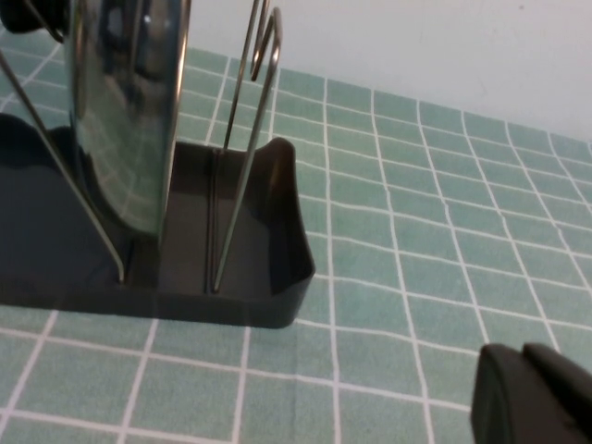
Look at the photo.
Query: What depth would a depth sensor at the camera report for the rack at column 260, row 278? Reply in plain English.
Result: The camera's distance to the rack at column 260, row 278 comes out to 45.6 cm.
Query: What depth would a depth sensor at the camera report for the spot at pixel column 270, row 416? Reply in plain English.
Result: The camera's distance to the spot at pixel column 270, row 416 comes out to 36.6 cm.
Query: What depth would a depth sensor at the camera report for the spot at pixel column 408, row 343? Reply in plain English.
Result: The camera's distance to the spot at pixel column 408, row 343 comes out to 44.3 cm.
